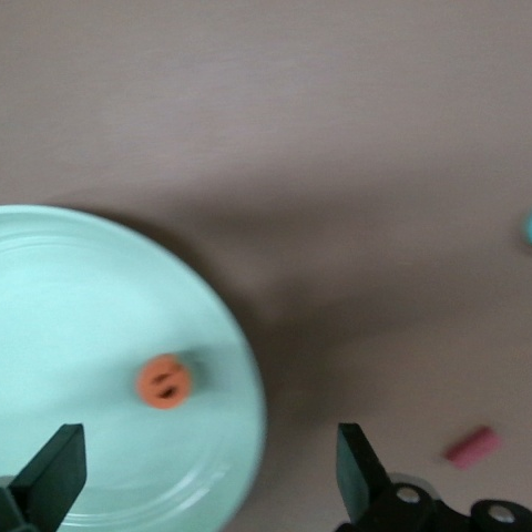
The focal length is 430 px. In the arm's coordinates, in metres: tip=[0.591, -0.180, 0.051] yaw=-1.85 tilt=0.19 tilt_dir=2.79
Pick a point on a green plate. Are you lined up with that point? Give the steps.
Green plate: pixel (26, 313)
Going straight down, the gripper lands at: (218, 377)
Offset right in the picture ≈ -0.092 m
Offset up in the picture ≈ 0.032 m
Picture right, in the arm's axes = (cos(yaw), sin(yaw)) = (cos(-1.85), sin(-1.85)) = (-0.276, -0.961)
Picture up, in the arm's axes = (-sin(yaw), cos(yaw)) = (0.961, -0.276)
Move = offset right · picture right + offset up · picture up = -0.092 · (-0.276, -0.961) + 0.032 · (0.961, -0.276) = (0.056, 0.080) m
Target = tip + move = (0.591, -0.180) + (0.056, 0.080) = (0.647, -0.100) m
Length of the move = √(0.056² + 0.080²) = 0.098 m
Lined up (within 0.02 m)? 0.098 ≥ 0.02, so no
